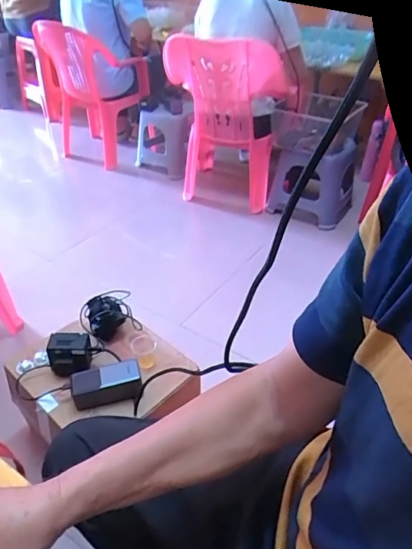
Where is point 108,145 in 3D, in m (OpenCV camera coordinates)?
(-0.492, -0.651, 2.193)

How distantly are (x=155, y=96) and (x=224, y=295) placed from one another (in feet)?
4.12

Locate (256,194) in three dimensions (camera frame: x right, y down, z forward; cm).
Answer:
(21.2, -33.8, 182.3)

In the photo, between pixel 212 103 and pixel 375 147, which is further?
pixel 375 147

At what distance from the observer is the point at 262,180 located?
5.938 ft

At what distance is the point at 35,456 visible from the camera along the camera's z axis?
1.05m

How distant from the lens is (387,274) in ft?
0.95

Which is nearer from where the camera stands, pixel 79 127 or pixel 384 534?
pixel 384 534

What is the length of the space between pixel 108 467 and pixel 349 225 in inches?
64.35

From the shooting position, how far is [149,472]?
39.1 cm

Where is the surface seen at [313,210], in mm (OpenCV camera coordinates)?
(424, -254, 1716)

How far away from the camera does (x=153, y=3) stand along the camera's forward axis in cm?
227.3

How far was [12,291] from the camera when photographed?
1.47 meters

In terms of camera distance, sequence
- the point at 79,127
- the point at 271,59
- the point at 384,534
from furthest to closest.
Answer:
the point at 79,127
the point at 271,59
the point at 384,534

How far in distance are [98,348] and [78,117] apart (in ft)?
6.87

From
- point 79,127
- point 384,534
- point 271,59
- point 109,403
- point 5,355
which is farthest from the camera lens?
point 79,127

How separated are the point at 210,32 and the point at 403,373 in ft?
5.39

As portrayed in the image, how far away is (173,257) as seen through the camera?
1702 mm

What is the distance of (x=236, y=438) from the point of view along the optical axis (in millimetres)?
409

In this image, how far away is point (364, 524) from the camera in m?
0.31

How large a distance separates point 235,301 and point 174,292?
26.0 cm

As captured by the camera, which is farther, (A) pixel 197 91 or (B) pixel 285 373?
(A) pixel 197 91

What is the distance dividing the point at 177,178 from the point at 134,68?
58.5 centimetres
